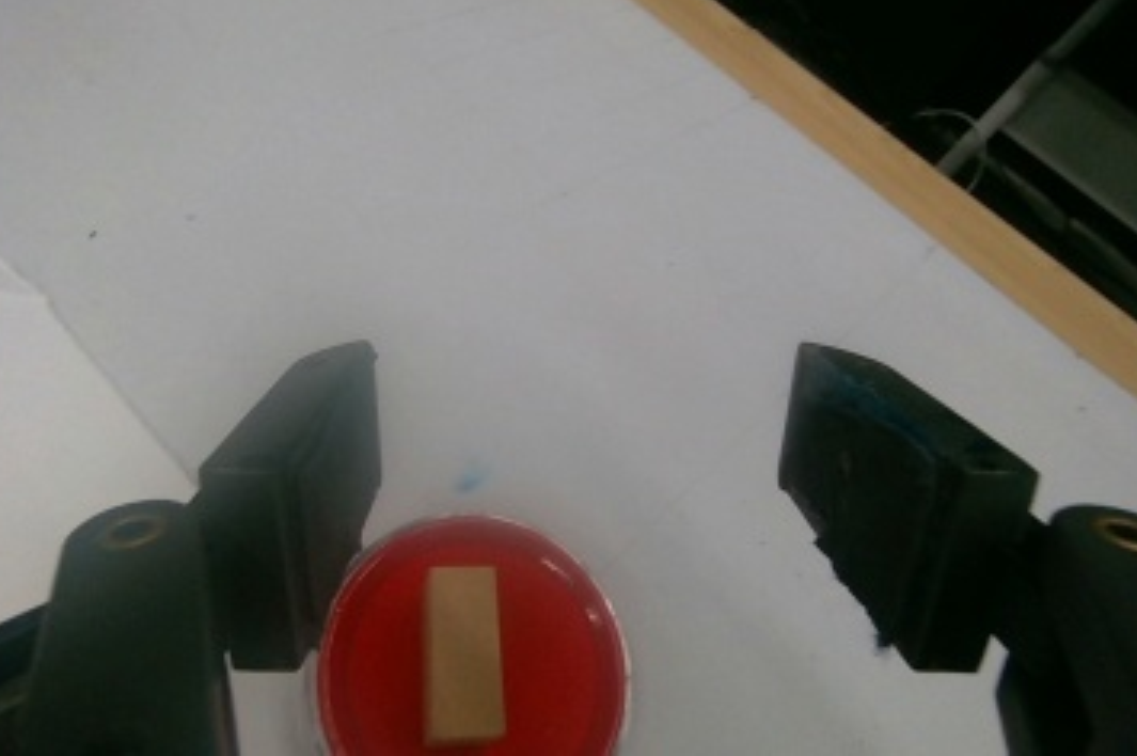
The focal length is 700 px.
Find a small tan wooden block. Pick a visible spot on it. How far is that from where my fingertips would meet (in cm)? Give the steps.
Where the fingertips would meet: pixel (582, 411), depth ≈ 11.2 cm
Small tan wooden block: pixel (466, 683), depth ≈ 14.3 cm
Forward = object depth - fingertip depth = 14.3 - 11.2 = 3.1 cm
Right of the fingertips ≈ -2.1 cm
Down from the fingertips ≈ 5.8 cm
Total distance = √(forward² + right² + down²) = √(3.1² + (-2.1)² + 5.8²) = 6.9 cm
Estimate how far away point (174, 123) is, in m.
0.258
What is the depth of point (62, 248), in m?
0.218
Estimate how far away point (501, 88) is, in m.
0.319
